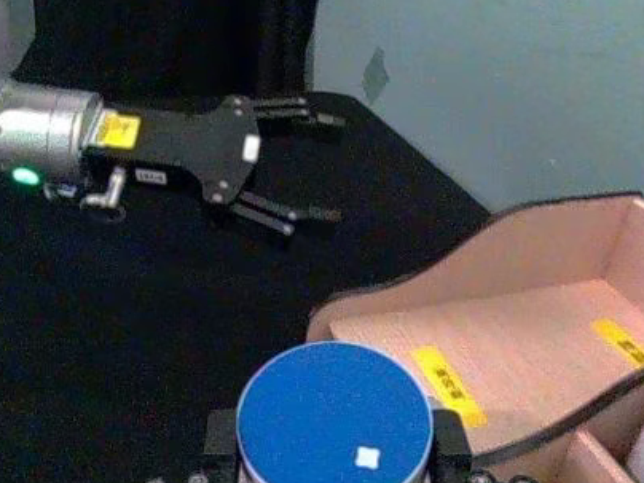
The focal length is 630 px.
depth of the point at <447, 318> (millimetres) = 327
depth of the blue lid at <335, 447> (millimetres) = 145
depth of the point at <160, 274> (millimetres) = 482
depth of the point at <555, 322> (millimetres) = 333
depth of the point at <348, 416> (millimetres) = 150
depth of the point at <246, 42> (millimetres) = 956
